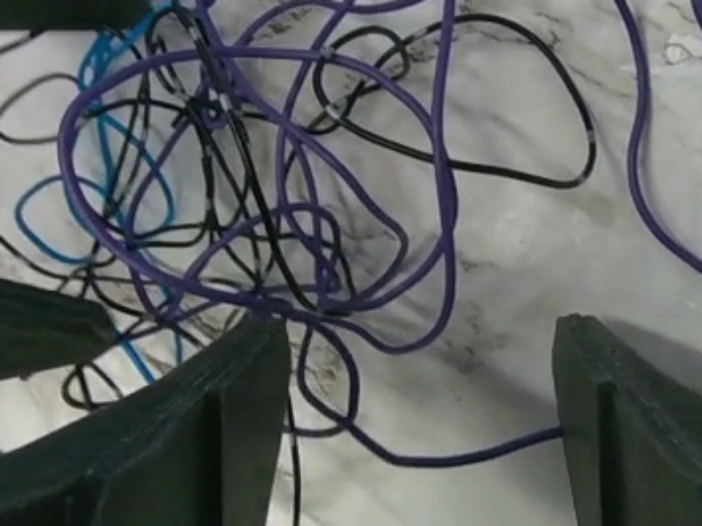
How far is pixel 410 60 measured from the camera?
167 mm

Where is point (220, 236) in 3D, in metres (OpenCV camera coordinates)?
(-0.033, -0.007, 0.205)

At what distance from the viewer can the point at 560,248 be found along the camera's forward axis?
0.152 metres

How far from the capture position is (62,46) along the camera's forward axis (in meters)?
0.240

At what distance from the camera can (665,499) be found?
2.93 inches

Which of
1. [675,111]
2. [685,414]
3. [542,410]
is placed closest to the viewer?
[685,414]

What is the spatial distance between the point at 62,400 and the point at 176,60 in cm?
12.7

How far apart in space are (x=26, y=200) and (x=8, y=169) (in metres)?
0.013

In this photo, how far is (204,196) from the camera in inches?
8.33

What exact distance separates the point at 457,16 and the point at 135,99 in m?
0.102

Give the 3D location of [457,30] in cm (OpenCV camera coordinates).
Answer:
(2.2, -4.9, 15.9)

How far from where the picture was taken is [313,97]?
0.185 m

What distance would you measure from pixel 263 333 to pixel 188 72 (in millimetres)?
100

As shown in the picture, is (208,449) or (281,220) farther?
(281,220)

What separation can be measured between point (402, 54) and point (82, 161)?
0.116 m

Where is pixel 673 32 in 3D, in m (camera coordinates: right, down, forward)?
(0.058, -0.042, 0.133)

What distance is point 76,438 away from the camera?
9.2 centimetres

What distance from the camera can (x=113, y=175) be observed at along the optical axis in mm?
232

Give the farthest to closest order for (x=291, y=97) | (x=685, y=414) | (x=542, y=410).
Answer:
1. (x=291, y=97)
2. (x=542, y=410)
3. (x=685, y=414)

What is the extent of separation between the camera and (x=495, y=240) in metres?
0.161

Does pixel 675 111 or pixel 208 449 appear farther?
pixel 675 111

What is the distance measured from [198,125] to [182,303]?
1.96 inches

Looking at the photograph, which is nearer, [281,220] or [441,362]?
[441,362]
